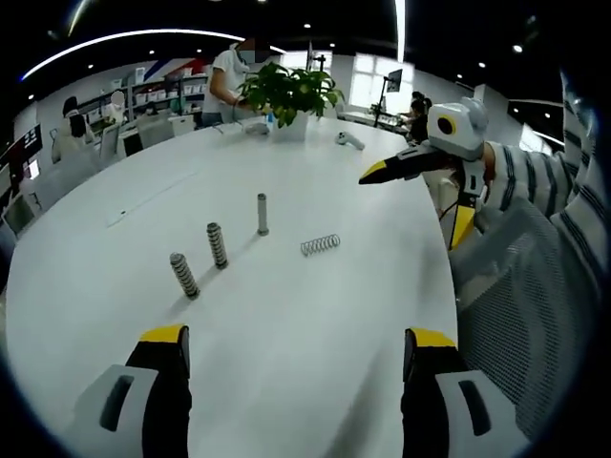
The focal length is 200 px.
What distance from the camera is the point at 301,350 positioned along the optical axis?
15.8cm

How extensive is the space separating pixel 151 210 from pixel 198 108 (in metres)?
5.78

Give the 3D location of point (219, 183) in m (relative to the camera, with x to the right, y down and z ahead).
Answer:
(-0.175, -0.115, 0.395)

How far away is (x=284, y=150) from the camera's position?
24.07 inches

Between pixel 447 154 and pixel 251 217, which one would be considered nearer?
pixel 447 154

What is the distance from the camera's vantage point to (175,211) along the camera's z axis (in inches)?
12.06

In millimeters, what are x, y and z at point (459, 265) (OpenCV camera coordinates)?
(248, 44, 243)

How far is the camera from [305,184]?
0.41 metres

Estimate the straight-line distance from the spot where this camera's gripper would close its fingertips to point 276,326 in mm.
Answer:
70

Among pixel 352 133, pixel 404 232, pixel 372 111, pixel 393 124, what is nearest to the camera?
pixel 404 232

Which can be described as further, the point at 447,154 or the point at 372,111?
the point at 372,111

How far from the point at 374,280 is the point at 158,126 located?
252.1cm

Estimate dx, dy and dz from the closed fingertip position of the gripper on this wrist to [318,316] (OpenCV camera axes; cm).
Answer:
(1.3, 1.8, 7.2)

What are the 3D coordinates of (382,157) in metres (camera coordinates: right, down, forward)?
(0.307, -0.302, 0.680)

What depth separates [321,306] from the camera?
0.644 ft

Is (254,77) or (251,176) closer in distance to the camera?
(251,176)

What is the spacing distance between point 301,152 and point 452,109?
506 mm

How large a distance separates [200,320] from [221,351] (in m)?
0.04

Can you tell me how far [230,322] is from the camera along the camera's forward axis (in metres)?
0.17

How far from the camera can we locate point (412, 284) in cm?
22.4

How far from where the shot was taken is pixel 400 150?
895mm

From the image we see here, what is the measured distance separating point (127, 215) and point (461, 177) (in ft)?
1.81

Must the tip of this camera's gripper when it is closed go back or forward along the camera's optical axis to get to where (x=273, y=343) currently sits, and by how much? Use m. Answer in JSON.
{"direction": "forward", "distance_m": 0.046}

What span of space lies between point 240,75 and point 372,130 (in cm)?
110.1

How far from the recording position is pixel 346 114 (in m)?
3.12

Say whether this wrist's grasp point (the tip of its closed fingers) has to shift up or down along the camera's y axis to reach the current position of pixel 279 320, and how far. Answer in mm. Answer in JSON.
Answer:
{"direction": "down", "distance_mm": 20}

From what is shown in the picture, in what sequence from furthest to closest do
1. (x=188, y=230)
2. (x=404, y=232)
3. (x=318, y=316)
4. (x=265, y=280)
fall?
(x=404, y=232), (x=188, y=230), (x=265, y=280), (x=318, y=316)
